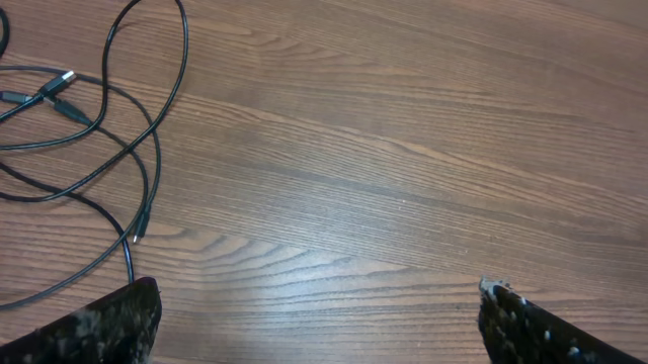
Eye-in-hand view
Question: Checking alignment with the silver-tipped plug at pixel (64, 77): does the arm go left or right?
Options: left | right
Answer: left

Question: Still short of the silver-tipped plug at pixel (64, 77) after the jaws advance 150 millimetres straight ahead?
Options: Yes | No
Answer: Yes

